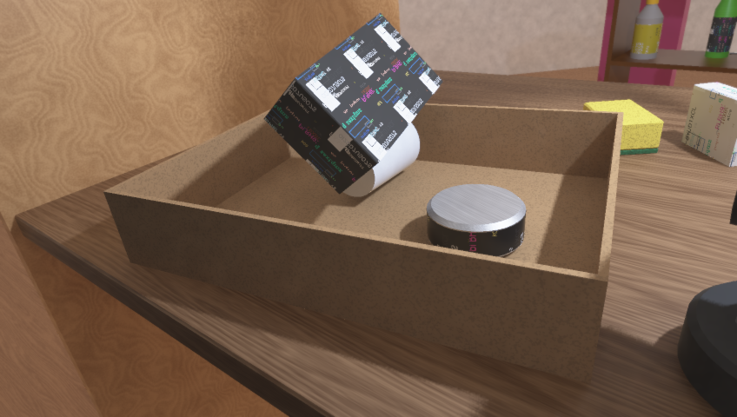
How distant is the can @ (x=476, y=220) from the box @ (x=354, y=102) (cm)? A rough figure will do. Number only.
14
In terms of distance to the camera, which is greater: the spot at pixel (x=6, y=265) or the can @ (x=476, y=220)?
spot at pixel (x=6, y=265)
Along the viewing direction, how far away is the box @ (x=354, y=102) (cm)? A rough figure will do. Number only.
41
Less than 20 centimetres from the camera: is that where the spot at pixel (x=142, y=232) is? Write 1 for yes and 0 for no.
0
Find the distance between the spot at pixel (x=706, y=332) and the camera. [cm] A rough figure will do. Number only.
27
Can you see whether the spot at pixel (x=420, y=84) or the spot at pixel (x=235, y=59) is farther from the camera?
spot at pixel (x=235, y=59)
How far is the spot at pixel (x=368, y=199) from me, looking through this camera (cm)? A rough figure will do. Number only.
53
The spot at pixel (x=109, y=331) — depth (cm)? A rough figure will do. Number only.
71
